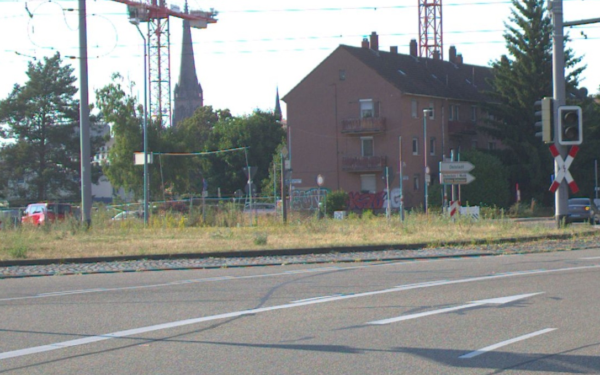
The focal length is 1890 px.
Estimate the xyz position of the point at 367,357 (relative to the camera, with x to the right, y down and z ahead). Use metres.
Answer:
(0.59, 1.48, 16.58)

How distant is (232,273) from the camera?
96.6 ft

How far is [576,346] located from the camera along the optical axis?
17414 millimetres

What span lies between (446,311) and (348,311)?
1169 mm

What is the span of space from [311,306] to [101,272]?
8.02 meters

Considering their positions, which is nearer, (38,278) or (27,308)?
(27,308)

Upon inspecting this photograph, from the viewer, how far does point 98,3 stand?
6191 centimetres

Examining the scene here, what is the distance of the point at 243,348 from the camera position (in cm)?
1760

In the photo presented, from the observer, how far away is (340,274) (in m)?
29.0

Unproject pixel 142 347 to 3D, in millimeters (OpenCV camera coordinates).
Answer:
(-1482, 1498, 17820)

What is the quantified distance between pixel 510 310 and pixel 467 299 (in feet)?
5.12

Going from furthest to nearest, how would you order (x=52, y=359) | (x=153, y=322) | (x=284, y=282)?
(x=284, y=282)
(x=153, y=322)
(x=52, y=359)

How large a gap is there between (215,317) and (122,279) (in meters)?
7.50

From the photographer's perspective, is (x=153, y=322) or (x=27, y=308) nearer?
(x=153, y=322)

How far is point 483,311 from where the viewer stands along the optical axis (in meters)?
21.3

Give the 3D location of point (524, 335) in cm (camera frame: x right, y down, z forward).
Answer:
(222, 145, 1865)

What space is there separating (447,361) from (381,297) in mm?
7953

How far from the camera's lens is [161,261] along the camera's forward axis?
3203 cm

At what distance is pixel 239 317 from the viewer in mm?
21141

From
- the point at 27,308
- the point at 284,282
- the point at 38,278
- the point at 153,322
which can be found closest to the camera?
the point at 153,322

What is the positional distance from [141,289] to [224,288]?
1.13 metres

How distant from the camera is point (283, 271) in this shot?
29618 mm
